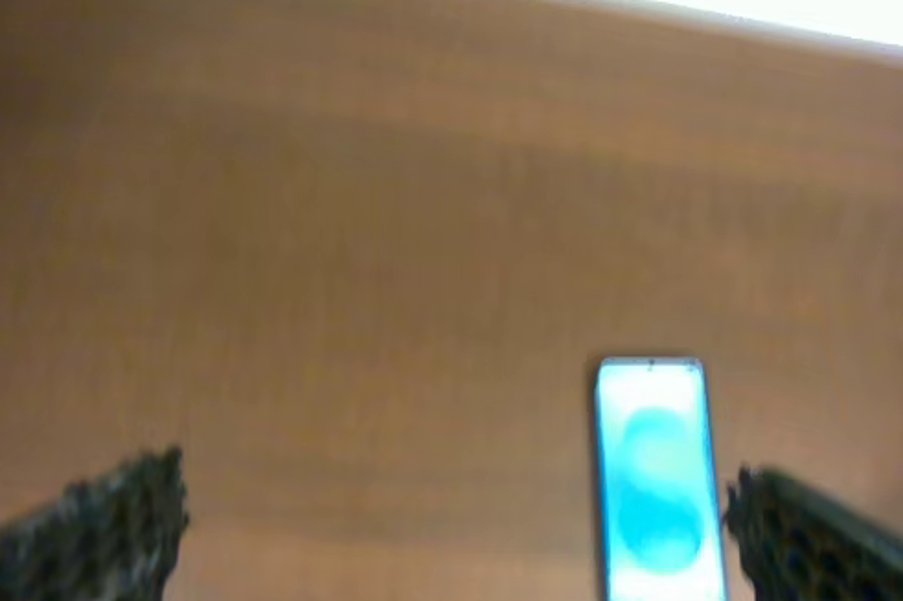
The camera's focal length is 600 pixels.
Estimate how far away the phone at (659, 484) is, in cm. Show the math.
True span ≈ 7.5 cm
Edges: (600, 489), (714, 481)
Span in pixels = √((714 − 600)² + (489 − 481)²) = 114 px
Depth = focal length × true span / span in pixels = 600 × 7.5 / 114 = 39.5 cm
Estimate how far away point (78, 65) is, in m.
0.41
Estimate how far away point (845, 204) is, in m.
0.46
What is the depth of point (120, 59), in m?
0.41
